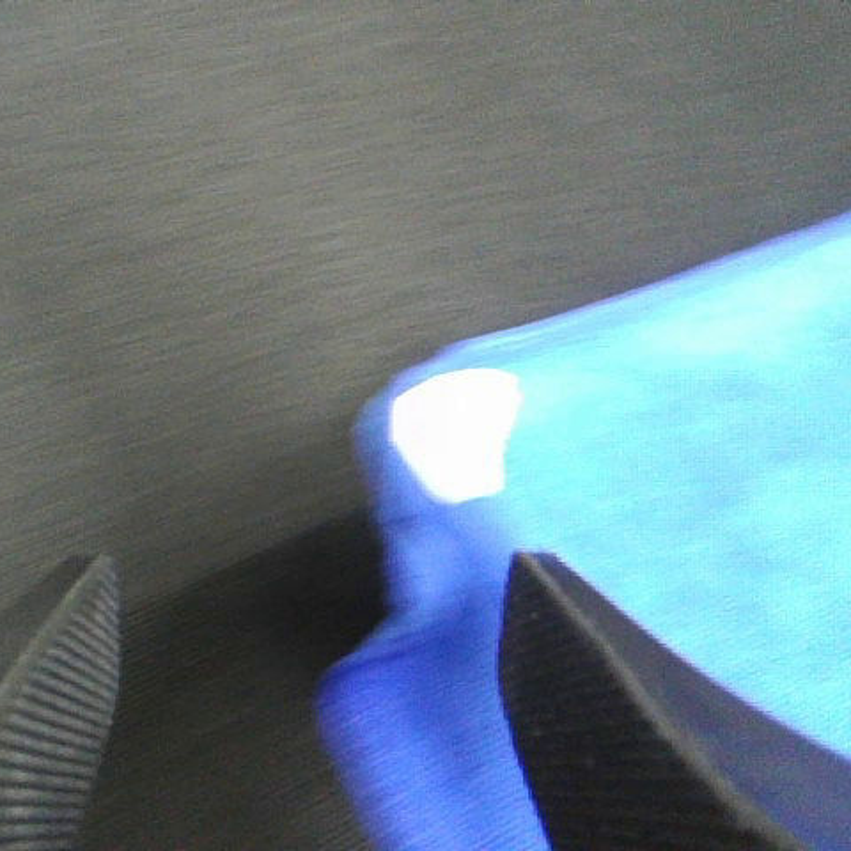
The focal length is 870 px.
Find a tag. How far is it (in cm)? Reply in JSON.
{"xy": [454, 435], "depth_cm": 21.4}
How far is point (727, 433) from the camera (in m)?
0.22
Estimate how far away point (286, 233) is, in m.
0.25
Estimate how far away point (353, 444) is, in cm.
21.3
